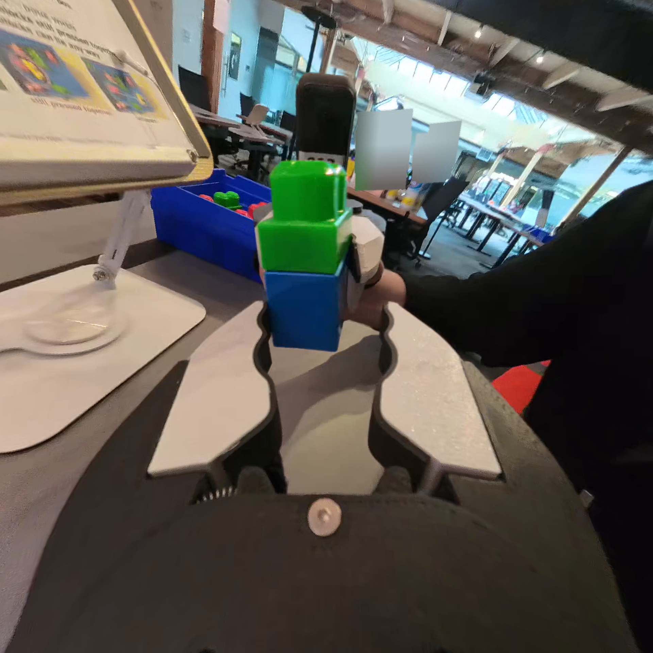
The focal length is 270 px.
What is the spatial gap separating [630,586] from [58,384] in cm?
46.2

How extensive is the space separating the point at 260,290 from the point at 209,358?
370 millimetres

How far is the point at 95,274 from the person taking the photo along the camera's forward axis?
31.2cm

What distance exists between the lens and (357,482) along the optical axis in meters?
0.25

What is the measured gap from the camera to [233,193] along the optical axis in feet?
1.74

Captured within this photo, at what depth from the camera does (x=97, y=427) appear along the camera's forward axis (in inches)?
8.46

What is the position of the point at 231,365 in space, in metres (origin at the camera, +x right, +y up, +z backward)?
(-0.030, -0.012, -0.088)

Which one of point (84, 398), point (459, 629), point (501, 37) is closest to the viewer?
point (459, 629)

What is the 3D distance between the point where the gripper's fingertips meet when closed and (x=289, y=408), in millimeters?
178

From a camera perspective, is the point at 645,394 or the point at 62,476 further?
the point at 645,394

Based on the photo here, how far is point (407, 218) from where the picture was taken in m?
1.66

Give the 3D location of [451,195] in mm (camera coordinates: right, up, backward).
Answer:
(928, 974, -2029)

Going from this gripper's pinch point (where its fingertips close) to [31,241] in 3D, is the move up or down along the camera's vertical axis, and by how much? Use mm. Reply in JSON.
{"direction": "up", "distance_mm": 100}

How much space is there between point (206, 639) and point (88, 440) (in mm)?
238

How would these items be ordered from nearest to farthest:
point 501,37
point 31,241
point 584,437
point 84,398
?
point 84,398 → point 584,437 → point 31,241 → point 501,37

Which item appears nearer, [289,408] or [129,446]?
[129,446]

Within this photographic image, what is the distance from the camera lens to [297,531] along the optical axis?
1.86 inches

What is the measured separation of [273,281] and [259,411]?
0.06 m

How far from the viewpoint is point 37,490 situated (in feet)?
0.58

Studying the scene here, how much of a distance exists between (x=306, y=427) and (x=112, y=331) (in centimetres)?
22.1

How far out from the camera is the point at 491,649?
0.119 ft

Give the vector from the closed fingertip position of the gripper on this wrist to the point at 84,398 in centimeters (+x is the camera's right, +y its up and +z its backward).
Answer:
(-19.9, -6.9, -8.3)

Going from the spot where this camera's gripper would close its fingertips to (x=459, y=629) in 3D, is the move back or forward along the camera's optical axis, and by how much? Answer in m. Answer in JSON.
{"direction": "back", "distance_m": 0.105}

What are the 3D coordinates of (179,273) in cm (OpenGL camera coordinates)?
(-22.0, 8.0, -40.9)

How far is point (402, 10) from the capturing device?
480.2cm

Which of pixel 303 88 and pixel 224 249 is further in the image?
pixel 224 249

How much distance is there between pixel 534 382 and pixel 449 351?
5.305 ft
